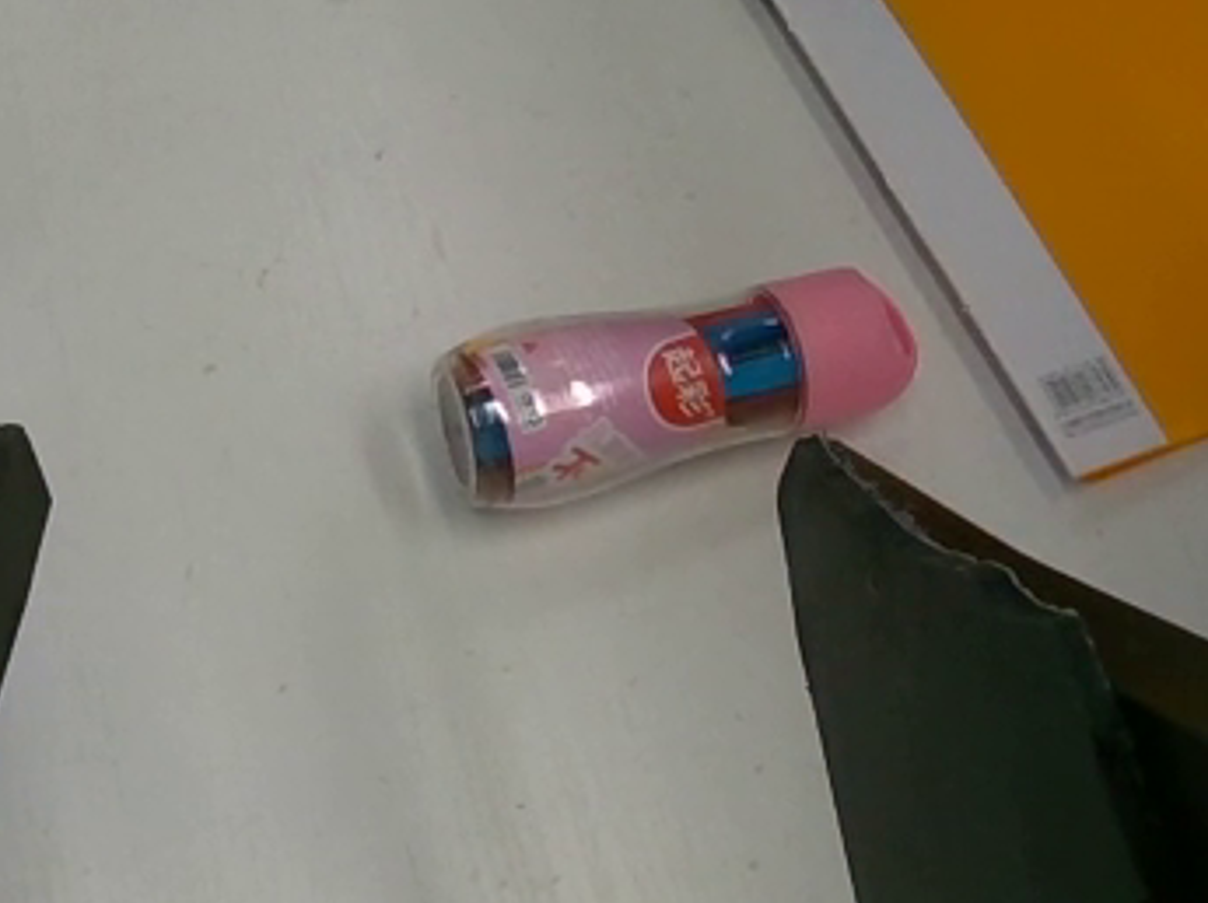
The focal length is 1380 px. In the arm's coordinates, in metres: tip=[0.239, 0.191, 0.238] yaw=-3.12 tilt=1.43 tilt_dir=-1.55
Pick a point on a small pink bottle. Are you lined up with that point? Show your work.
Small pink bottle: pixel (677, 386)
Going straight down, the gripper lands at: (378, 841)
Error right in the image: about 0.073 m
Error up in the image: about 0.107 m
Image right, in the arm's axes = (cos(yaw), sin(yaw)) = (cos(-3.12), sin(-3.12)) = (-1.000, -0.022)
Image up, in the arm's axes = (-sin(yaw), cos(yaw)) = (0.022, -1.000)
Move = error right * image right + error up * image up = 0.073 * (-1.000, -0.022) + 0.107 * (0.022, -1.000) = (-0.071, -0.109) m
Goal = tip + move = (0.239, 0.191) + (-0.071, -0.109) = (0.168, 0.082) m
Length of the move = sqrt((-0.071)^2 + (-0.109)^2) = 0.130 m
Lined up (within 0.02 m)? 0.130 >= 0.02, so no
